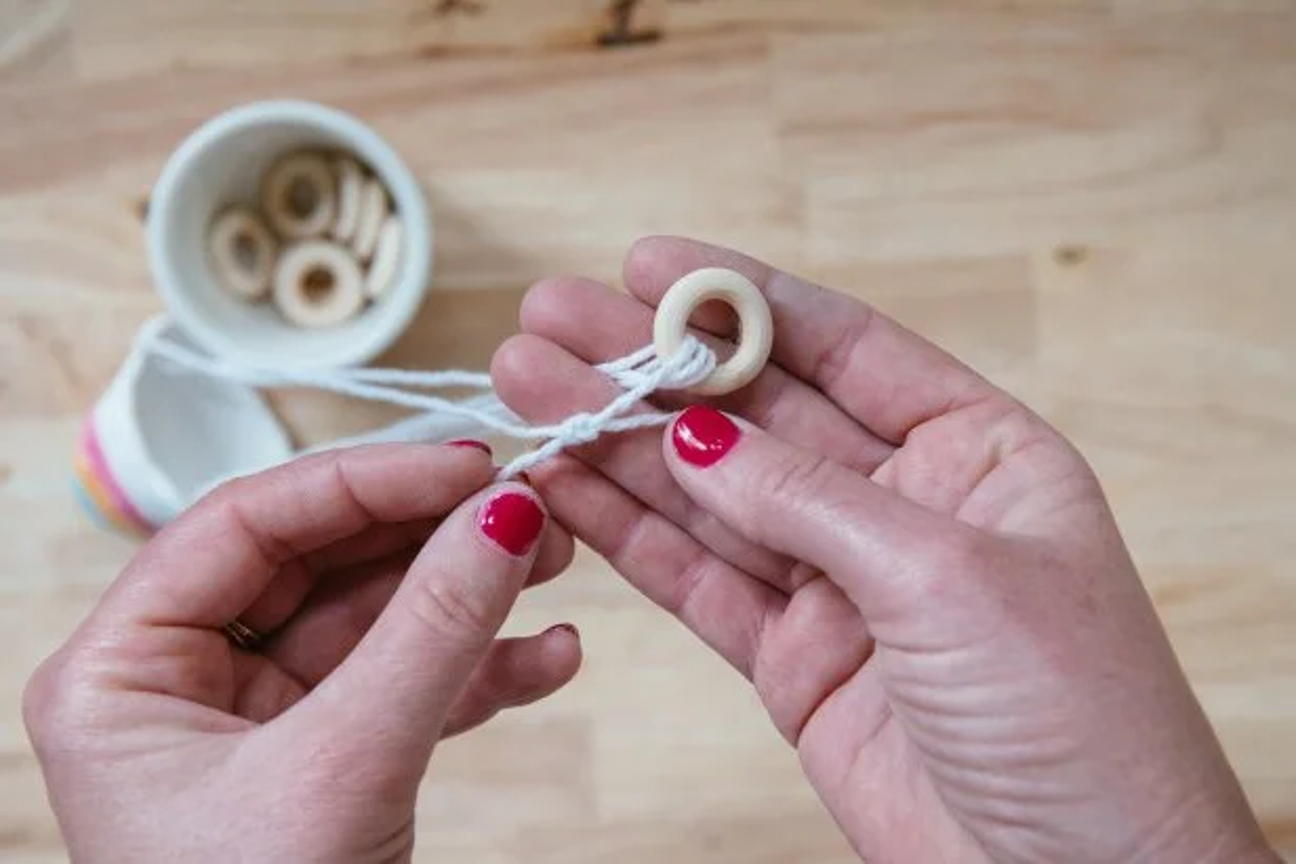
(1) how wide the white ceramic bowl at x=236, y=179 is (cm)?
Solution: Approx. 7.2 centimetres.
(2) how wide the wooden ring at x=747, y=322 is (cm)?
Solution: Approx. 2.5 centimetres.
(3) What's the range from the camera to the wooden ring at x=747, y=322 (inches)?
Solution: Approx. 17.2 inches.
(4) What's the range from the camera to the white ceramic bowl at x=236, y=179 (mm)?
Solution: Approx. 515 millimetres.
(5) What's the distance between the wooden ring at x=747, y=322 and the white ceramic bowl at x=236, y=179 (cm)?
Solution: Approx. 15.4 centimetres.
